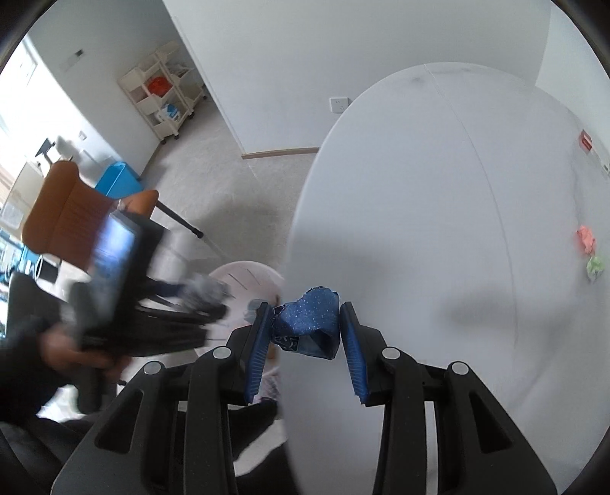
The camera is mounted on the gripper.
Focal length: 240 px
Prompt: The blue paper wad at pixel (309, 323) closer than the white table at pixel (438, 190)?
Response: Yes.

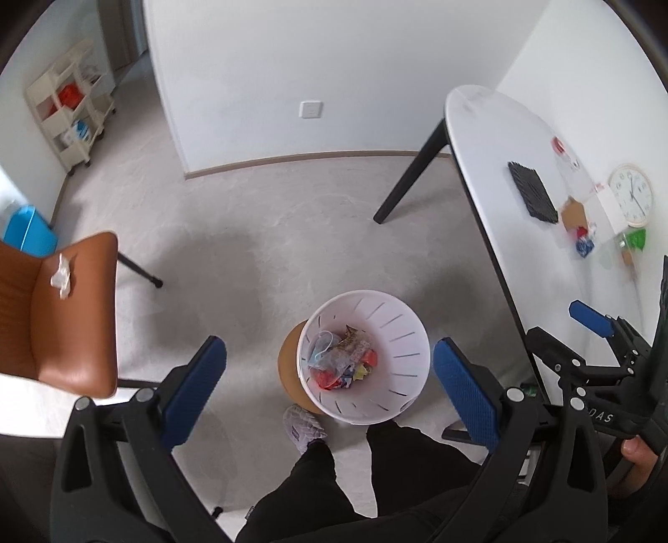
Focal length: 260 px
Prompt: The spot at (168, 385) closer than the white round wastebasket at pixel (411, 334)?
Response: Yes.

